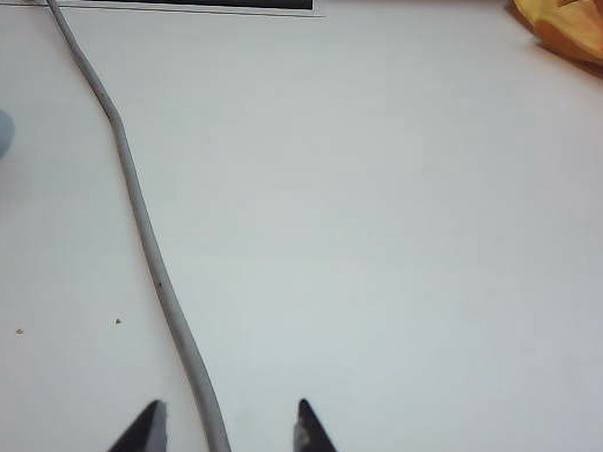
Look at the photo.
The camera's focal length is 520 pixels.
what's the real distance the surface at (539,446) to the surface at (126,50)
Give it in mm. 402 millimeters.
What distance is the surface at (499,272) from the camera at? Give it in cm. 26.7 centimeters.
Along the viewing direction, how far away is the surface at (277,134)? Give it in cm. 35.1 centimeters.
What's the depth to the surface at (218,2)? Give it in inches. 20.3 inches.
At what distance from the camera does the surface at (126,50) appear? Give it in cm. 43.4 centimeters.
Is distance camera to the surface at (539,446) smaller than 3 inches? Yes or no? No.
